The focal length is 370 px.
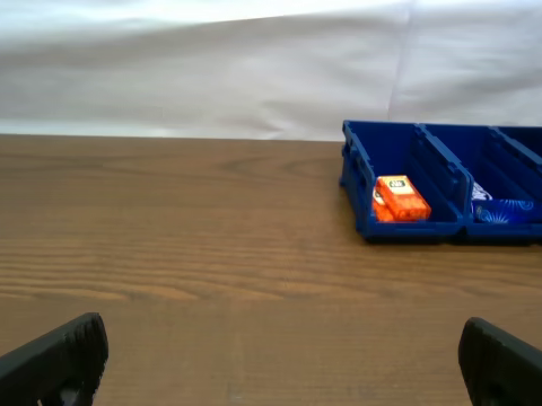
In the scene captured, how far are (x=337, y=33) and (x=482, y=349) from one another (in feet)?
1.711

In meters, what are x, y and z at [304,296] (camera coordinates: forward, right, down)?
(0.325, 0.030, 0.083)

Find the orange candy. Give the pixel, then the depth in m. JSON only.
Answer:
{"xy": [399, 196], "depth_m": 0.383}

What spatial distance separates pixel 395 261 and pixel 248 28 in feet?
1.237

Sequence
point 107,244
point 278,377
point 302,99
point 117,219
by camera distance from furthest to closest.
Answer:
point 302,99 → point 117,219 → point 107,244 → point 278,377

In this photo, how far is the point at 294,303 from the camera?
0.317 metres

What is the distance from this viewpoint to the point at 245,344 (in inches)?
11.05

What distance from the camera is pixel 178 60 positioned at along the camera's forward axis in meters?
0.546

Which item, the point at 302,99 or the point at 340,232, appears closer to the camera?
the point at 340,232

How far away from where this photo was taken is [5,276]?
33.3 centimetres

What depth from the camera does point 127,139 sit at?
603 millimetres

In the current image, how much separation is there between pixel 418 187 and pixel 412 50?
0.226 m

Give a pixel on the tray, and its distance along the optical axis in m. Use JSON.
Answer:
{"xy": [453, 230], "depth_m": 0.366}

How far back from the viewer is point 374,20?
0.510 metres

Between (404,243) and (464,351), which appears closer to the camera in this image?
(464,351)

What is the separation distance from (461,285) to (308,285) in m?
0.144

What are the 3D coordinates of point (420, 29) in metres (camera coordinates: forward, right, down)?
(0.519, 0.214, -0.248)

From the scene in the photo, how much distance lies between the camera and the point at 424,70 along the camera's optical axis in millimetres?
551

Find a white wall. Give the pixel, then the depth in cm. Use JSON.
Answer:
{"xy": [206, 68], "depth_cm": 55.1}

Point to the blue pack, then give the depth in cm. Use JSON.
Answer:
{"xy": [504, 211], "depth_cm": 36.7}

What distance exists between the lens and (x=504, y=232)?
14.62 inches
